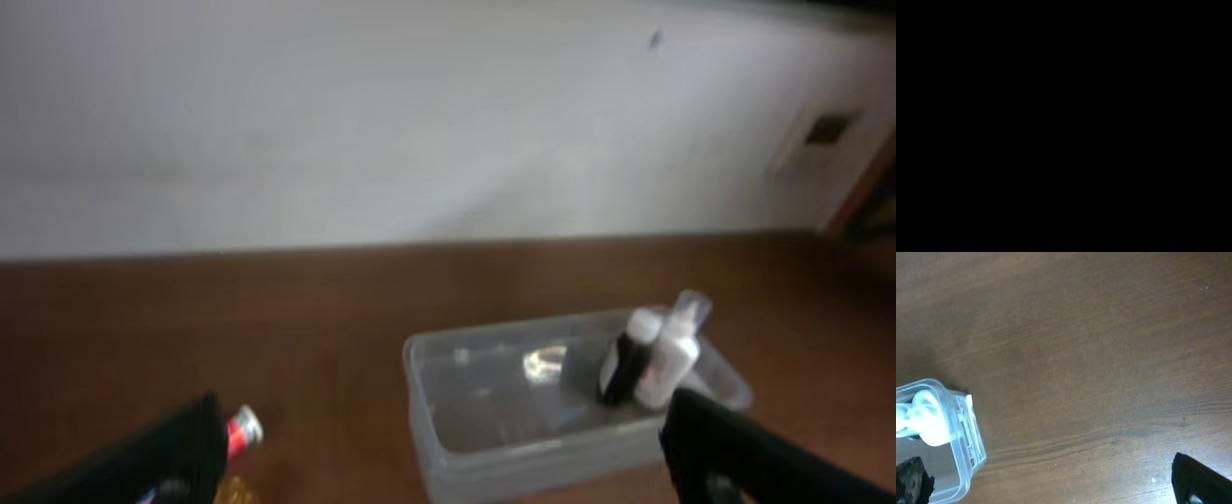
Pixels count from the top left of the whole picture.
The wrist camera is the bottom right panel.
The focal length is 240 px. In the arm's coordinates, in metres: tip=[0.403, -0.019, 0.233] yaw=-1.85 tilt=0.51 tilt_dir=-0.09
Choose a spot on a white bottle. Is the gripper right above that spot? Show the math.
White bottle: at (916, 418)
Going straight down, the gripper lands at: (1058, 421)
Offset right in the picture ~ -0.142 m
Offset up in the picture ~ 0.010 m
Picture right, in the arm's axes = (cos(yaw), sin(yaw)) = (cos(-1.85), sin(-1.85)) = (-0.276, -0.961)
Picture up, in the arm's axes = (-sin(yaw), cos(yaw)) = (0.961, -0.276)
Move = offset right * picture right + offset up * picture up = -0.142 * (-0.276, -0.961) + 0.010 * (0.961, -0.276) = (0.049, 0.134) m
New position = tip + move = (0.403, -0.019) + (0.049, 0.134) = (0.452, 0.115) m
Distance to move = sqrt(0.049**2 + 0.134**2) = 0.143 m
Lined up (within 0.02 m)? 0.143 >= 0.02, so no
